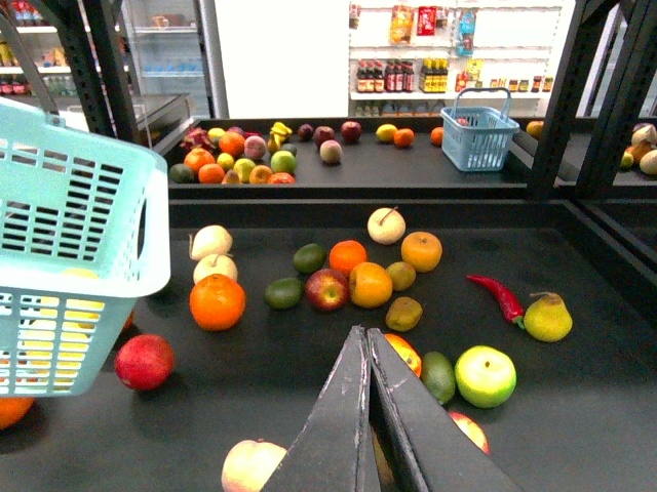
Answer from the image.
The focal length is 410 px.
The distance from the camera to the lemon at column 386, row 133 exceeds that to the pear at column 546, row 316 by 0.997 m.
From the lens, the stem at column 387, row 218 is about 0.951 m away.
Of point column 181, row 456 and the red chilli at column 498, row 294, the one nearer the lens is point column 181, row 456.
